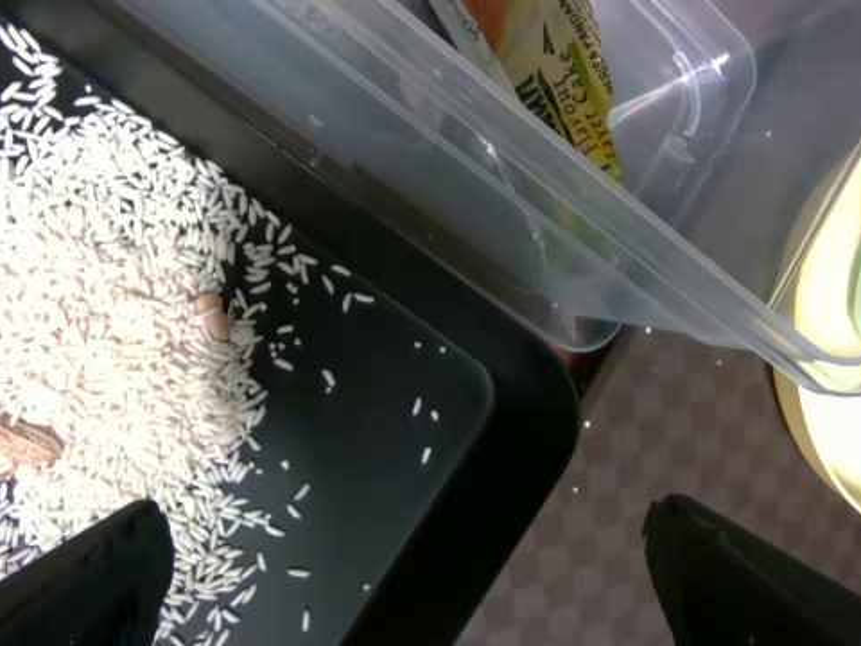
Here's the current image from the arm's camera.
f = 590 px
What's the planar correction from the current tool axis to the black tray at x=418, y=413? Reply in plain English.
The alignment correction needed for the black tray at x=418, y=413 in gripper coordinates is 0.006 m right and 0.045 m down.
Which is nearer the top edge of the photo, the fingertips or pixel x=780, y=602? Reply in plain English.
The fingertips are nearer the top of the photo than pixel x=780, y=602.
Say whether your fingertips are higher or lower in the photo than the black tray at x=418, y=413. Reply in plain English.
In the photo, the fingertips appear lower than the black tray at x=418, y=413.
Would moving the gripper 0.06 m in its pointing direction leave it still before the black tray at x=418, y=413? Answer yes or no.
yes
